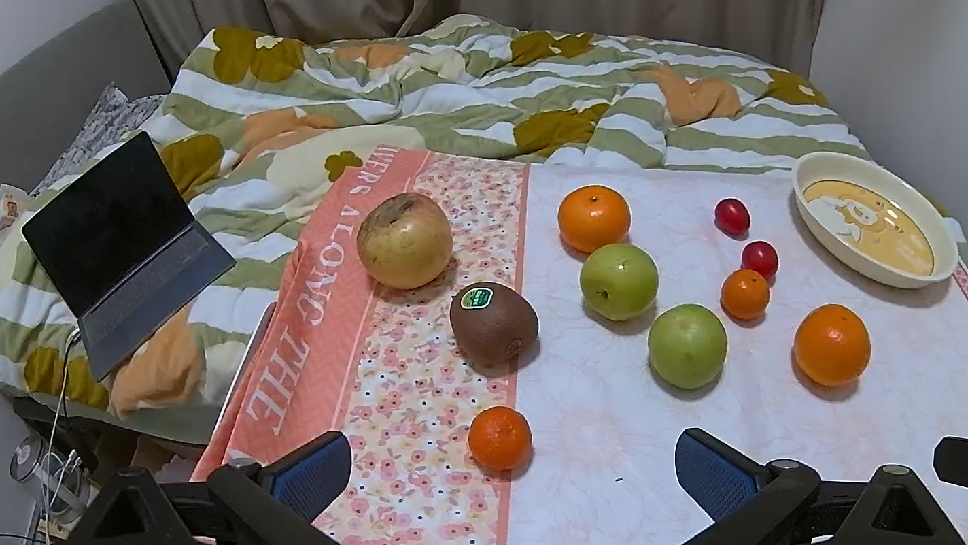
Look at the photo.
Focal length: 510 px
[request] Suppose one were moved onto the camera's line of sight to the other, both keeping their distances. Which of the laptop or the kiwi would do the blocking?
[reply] the kiwi
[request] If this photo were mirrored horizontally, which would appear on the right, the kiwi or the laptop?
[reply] the laptop
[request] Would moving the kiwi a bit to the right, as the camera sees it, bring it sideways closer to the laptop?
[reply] no
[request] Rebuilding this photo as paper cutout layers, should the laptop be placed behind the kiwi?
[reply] yes
